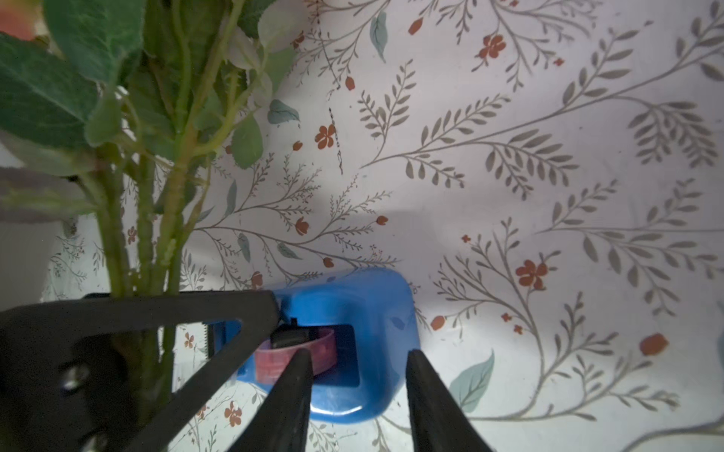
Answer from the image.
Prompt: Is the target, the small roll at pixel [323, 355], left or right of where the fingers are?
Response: left

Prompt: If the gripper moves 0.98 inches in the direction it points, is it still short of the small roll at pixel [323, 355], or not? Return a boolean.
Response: false

